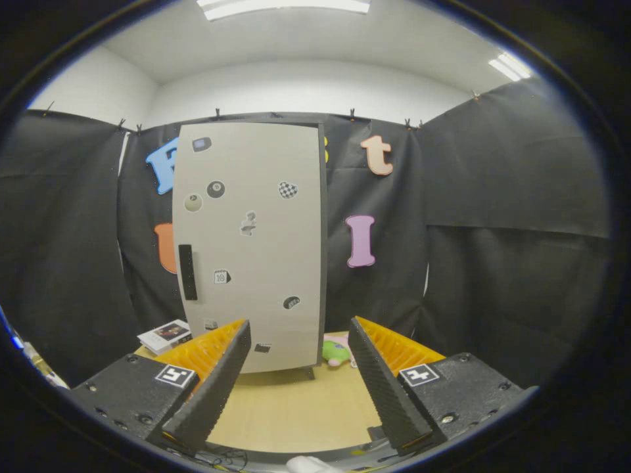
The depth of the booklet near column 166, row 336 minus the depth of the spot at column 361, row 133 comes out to -48.9 cm.
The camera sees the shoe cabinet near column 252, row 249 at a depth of 49.8 cm.
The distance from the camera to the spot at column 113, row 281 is 78.0 cm.
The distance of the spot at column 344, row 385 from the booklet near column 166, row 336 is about 75.1 cm.
